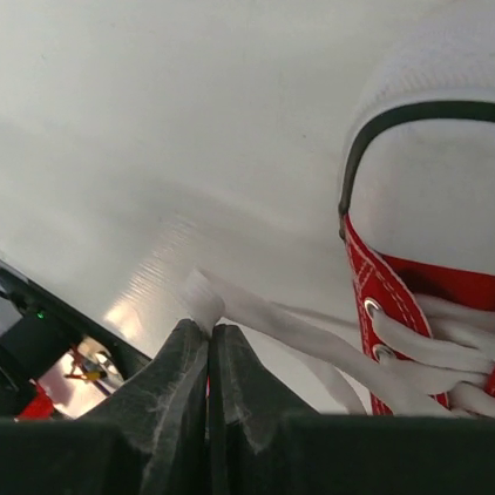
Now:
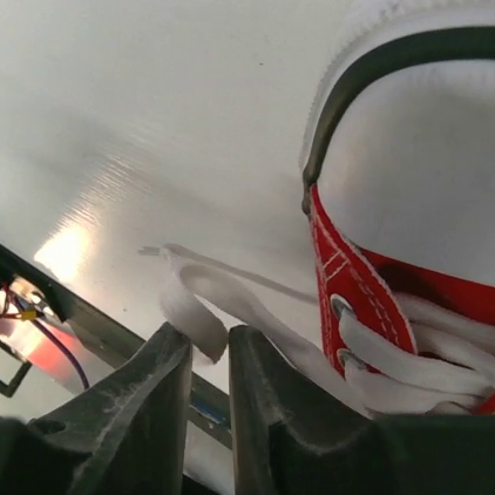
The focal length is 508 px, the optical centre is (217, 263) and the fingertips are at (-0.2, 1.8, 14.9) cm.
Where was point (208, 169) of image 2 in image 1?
[263, 222]
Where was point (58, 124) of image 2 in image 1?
[139, 193]
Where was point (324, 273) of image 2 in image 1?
[359, 282]
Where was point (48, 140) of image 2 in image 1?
[129, 206]
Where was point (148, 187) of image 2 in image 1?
[211, 241]
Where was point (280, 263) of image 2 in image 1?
[326, 299]
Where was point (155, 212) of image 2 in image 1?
[216, 265]
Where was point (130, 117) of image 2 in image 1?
[201, 183]
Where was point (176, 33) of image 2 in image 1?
[240, 115]
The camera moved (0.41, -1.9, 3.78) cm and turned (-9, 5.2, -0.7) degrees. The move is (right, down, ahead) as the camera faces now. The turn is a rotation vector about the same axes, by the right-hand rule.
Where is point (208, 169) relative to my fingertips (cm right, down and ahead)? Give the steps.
Same point in image 1: (263, 222)
Lens distortion: small
Corrected for the turn = (263, 222) rotated by (9, -5.2, 0.7) degrees = (218, 141)
Disparity in y = 141 − 169 = -28 px
Pixels from centre = 141 − 263 = -122 px
Depth = (focal length × move down − pixels from centre × move ahead) ÷ disparity = (508 × (-1.9) − (-122) × 3.78) ÷ (-28) = (-965.2 − (-461.16)) ÷ (-28) = -504.04 ÷ (-28) = 18.0 cm
Right of the camera = (x − centre x) × depth ÷ focal length = (208 − 217) × 18.0 ÷ 508 = -0.3 cm
Down from the camera = (y − centre y) × depth ÷ focal length = (169 − 263) × 18.0 ÷ 508 = -3.3 cm
Offset = (right, down, depth) − fingertips = (-0.3, -3.3, 18.0) − (-0.2, 1.8, 14.9) = (-0.1, -5.1, 3.1) cm
Between the fingers? no
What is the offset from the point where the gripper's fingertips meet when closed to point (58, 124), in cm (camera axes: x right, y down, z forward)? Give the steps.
Same point in image 1: (139, 193)
Lens distortion: small
Corrected for the turn = (139, 193) rotated by (9, -5.2, 0.7) degrees = (89, 106)
Disparity in x = 89 − 58 = 31 px
Pixels from centre = 89 − 217 = -128 px
Depth = (focal length × move right − pixels from centre × move ahead) ÷ disparity = (508 × 0.41 − (-128) × 3.78) ÷ 31 = (208.28 − (-483.84)) ÷ 31 = 692.12 ÷ 31 = 22.3 cm
Right of the camera = (x − centre x) × depth ÷ focal length = (58 − 217) × 22.3 ÷ 508 = -7.0 cm
Down from the camera = (y − centre y) × depth ÷ focal length = (124 − 263) × 22.3 ÷ 508 = -6.1 cm
Offset = (right, down, depth) − fingertips = (-7.0, -6.1, 22.3) − (-0.2, 1.8, 14.9) = (-6.8, -7.9, 7.4) cm
Between the fingers? no
